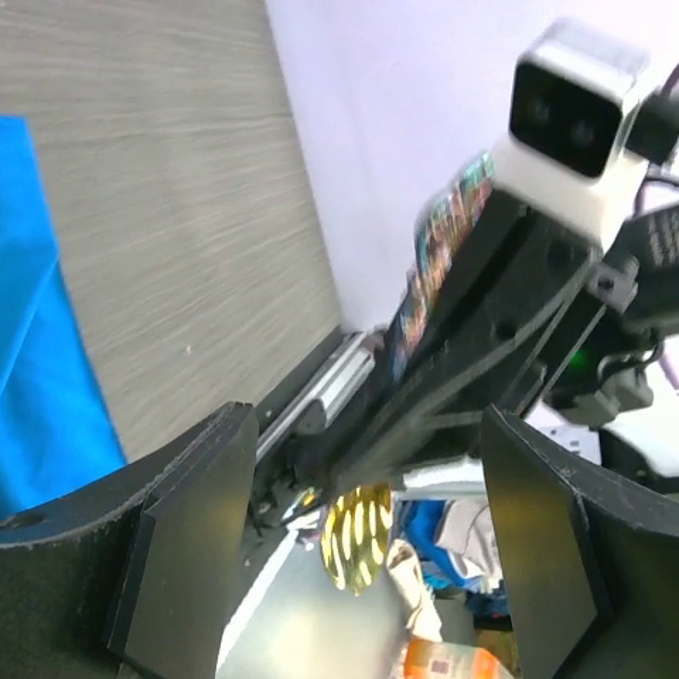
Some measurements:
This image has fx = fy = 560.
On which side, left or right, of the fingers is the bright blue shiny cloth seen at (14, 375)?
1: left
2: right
1
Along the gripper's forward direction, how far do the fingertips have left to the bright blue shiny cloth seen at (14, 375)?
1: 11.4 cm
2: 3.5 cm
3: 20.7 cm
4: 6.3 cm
1
